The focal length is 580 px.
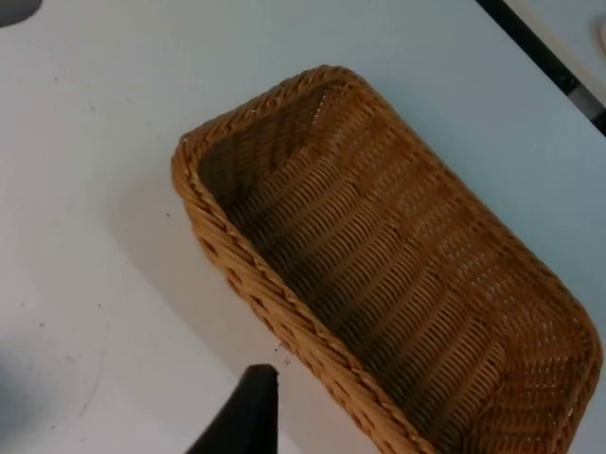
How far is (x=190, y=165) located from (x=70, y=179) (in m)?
0.09

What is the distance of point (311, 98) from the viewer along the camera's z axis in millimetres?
424

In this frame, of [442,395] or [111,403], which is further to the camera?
[442,395]

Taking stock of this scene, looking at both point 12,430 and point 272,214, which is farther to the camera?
point 272,214

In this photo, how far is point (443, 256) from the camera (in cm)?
45.6

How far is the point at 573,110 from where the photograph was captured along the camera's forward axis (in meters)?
0.69

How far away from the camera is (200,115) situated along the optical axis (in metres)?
0.44

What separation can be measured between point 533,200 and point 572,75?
24.7 cm

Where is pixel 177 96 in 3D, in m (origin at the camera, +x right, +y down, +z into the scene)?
(-0.098, -0.107, 0.443)

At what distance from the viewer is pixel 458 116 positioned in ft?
1.92

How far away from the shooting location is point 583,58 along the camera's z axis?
2.347ft

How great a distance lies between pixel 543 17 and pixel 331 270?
1.670ft

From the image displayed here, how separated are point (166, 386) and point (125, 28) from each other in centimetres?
28.2

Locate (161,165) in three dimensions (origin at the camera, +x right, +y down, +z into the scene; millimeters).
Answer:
(-101, -50, 406)

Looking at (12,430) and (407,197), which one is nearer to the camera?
(12,430)

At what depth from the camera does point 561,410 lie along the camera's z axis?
37.7cm

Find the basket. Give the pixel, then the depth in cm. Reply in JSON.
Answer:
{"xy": [248, 260], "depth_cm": 32.1}

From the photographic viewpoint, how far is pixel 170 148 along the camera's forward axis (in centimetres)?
41.7
